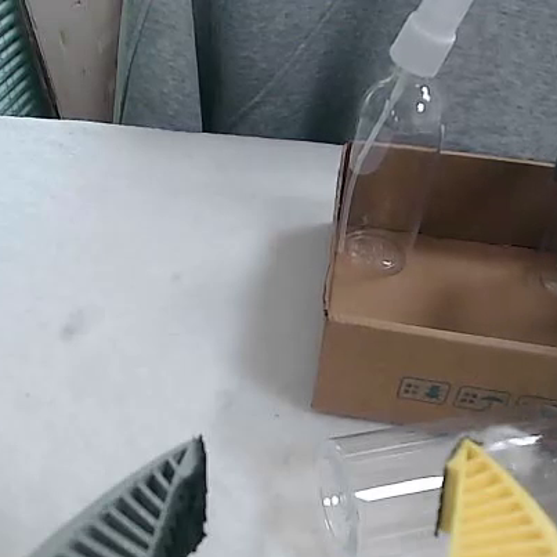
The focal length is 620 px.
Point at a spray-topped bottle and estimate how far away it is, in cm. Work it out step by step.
Pixel: (398, 134)
Opposite edges: (358, 119), (441, 140)
Size in pixels = √((441 − 358)² + (140 − 119)²) = 86 px
Actual size ≈ 4.5 cm
Depth = focal length × actual size ÷ size in pixels = 620 × 4.5 ÷ 86 = 32.4 cm
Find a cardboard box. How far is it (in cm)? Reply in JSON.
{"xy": [471, 277], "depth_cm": 38.3}
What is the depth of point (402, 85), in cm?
29.6
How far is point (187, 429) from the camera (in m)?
0.287
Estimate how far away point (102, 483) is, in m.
0.263
